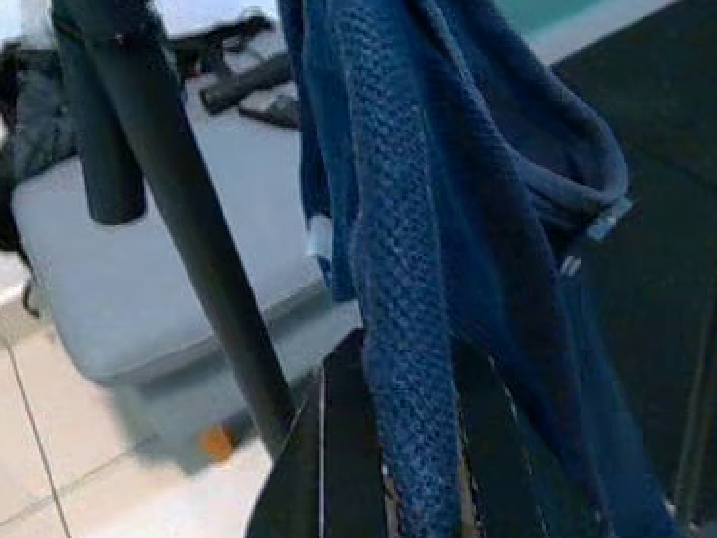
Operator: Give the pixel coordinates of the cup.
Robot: No cup in view, so I can't say.
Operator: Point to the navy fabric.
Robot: x=391, y=278
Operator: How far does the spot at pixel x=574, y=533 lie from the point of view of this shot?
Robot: 69 mm
